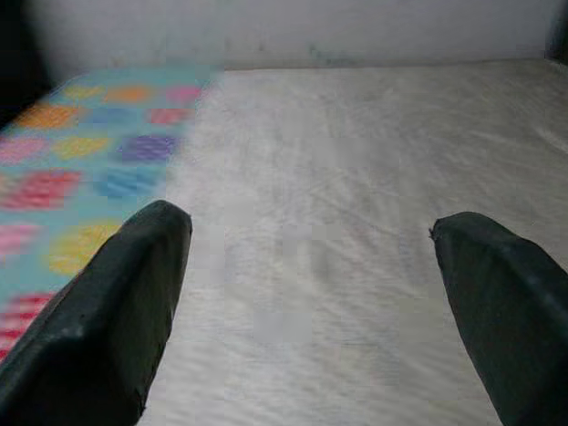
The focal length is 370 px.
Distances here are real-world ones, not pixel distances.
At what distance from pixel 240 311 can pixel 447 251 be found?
17.15 inches

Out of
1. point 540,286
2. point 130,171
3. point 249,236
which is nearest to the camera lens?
point 540,286

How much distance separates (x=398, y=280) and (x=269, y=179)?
33.7 cm

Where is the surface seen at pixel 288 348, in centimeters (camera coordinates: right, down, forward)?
(0.6, 16.6, 45.2)

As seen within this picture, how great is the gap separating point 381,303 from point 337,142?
451 mm

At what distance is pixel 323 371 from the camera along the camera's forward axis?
0.426m

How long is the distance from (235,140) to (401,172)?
39.5 centimetres

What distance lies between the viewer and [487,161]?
0.765 m

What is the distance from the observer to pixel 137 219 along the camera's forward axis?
85 mm

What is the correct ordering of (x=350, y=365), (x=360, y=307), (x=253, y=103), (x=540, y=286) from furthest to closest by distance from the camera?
1. (x=253, y=103)
2. (x=360, y=307)
3. (x=350, y=365)
4. (x=540, y=286)

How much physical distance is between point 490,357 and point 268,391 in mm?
379

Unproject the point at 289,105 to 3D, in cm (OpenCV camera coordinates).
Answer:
(1.6, -30.0, 103.1)

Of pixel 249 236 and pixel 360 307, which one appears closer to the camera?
pixel 360 307

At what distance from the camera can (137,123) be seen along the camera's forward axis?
39.74 inches

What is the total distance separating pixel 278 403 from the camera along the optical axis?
40.2 centimetres

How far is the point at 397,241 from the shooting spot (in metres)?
0.583

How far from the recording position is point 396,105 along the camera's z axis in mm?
986

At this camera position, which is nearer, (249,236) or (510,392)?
(510,392)

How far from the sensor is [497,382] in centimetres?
7.7

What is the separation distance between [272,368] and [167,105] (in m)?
0.886

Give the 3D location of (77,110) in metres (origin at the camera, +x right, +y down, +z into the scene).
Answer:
(-0.622, -0.307, 1.105)

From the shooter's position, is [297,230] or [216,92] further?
[216,92]

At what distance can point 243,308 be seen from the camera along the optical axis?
506 mm
